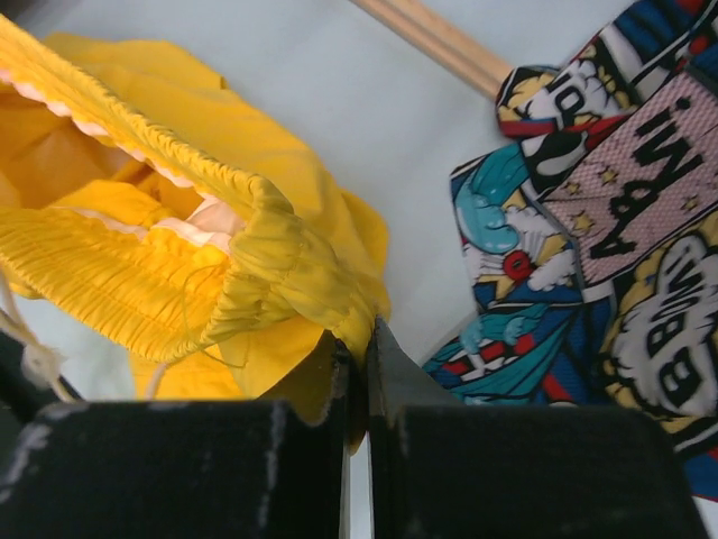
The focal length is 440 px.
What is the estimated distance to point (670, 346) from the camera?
0.664ft

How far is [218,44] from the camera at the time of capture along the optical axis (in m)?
0.424

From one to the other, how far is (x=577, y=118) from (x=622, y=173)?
57mm

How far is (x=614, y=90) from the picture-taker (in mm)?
349

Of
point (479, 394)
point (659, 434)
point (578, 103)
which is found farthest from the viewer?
point (578, 103)

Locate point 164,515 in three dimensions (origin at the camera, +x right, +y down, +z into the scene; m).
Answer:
(-0.014, 0.017, 0.030)

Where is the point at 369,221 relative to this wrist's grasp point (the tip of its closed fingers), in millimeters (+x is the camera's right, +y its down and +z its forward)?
(6, -59, 216)

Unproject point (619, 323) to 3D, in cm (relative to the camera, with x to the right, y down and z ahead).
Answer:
(16.2, 3.3, 27.6)

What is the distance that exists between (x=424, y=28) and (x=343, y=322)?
1.260ft

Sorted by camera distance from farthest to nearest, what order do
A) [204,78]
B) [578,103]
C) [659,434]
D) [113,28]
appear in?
[113,28] → [204,78] → [578,103] → [659,434]

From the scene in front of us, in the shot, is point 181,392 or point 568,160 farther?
point 568,160

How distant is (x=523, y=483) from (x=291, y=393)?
5.7cm

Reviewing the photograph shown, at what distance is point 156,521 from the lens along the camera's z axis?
29mm

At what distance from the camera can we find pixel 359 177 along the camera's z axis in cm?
39.0

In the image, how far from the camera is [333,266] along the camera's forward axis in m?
0.109

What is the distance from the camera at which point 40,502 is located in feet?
0.099

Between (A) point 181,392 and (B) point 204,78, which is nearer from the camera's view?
(A) point 181,392

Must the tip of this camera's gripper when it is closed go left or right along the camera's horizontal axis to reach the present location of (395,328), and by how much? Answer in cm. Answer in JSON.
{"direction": "right", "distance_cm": 2.7}

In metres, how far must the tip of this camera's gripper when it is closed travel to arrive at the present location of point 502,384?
0.204

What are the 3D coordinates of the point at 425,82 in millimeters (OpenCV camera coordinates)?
(59, -180, 415)

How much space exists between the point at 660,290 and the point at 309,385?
272 millimetres

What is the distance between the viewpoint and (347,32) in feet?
1.409

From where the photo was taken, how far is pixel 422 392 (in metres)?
0.082

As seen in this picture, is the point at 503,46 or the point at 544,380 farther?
the point at 503,46

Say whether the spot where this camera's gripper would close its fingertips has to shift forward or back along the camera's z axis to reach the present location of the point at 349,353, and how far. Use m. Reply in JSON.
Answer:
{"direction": "back", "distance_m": 0.044}

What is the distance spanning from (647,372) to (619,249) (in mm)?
145

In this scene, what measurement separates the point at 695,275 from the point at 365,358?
238mm
